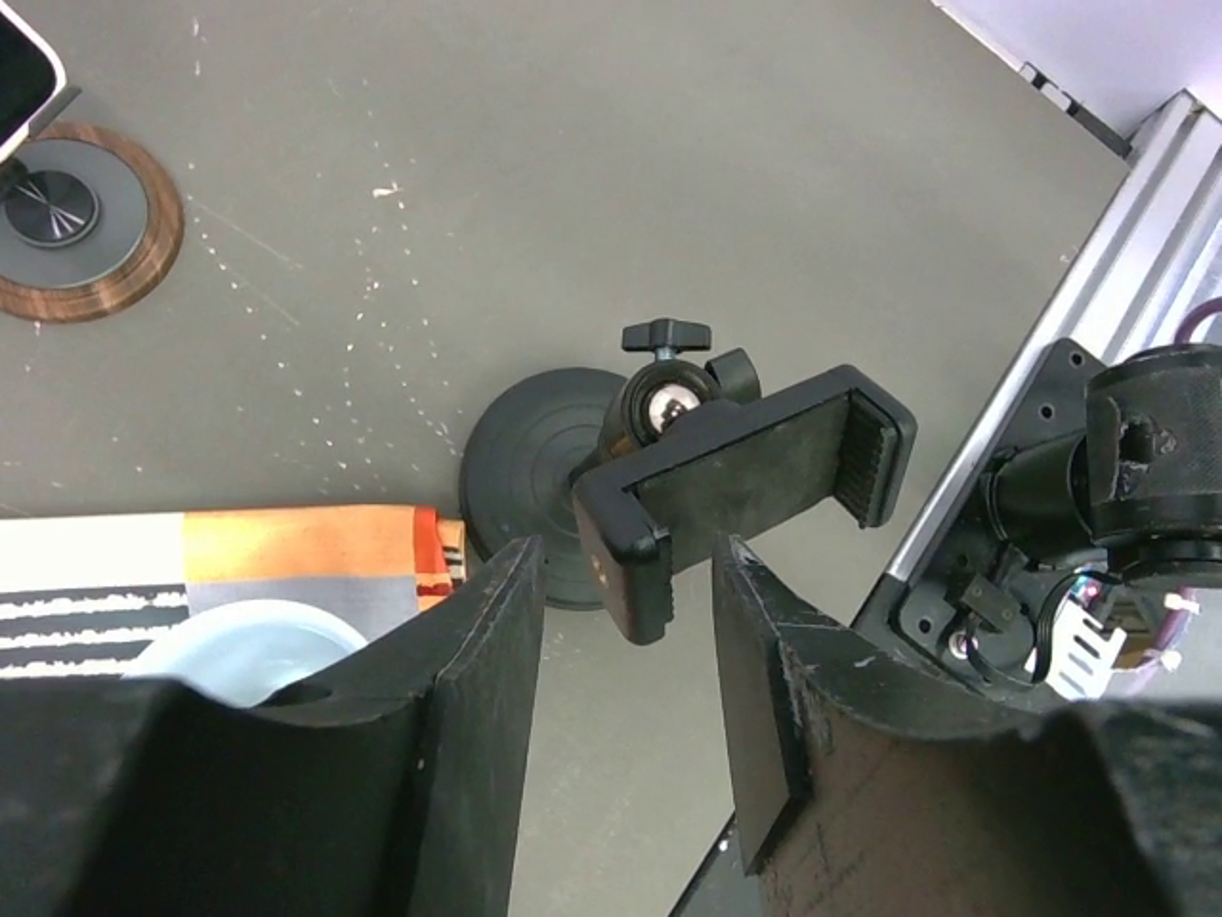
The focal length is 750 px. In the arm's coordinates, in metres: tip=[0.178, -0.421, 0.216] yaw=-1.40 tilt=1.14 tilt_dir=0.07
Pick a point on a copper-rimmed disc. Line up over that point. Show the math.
Copper-rimmed disc: at (79, 291)
Going straight down, the gripper lands at: (625, 555)
Gap right in the picture ~ -0.204 m
Gap up in the picture ~ 0.132 m
Picture right, in the arm's axes = (cos(yaw), sin(yaw)) = (cos(-1.40), sin(-1.40)) = (0.170, -0.985)
Picture up, in the arm's axes = (-sin(yaw), cos(yaw)) = (0.985, 0.170)
Move = gap right * picture right + gap up * picture up = -0.204 * (0.170, -0.985) + 0.132 * (0.985, 0.170) = (0.095, 0.223) m
Target = tip + move = (0.178, -0.421) + (0.095, 0.223) = (0.273, -0.198) m
Distance to move = sqrt(0.095**2 + 0.223**2) = 0.242 m
Lined up already (within 0.02 m)? 0.242 >= 0.02, so no
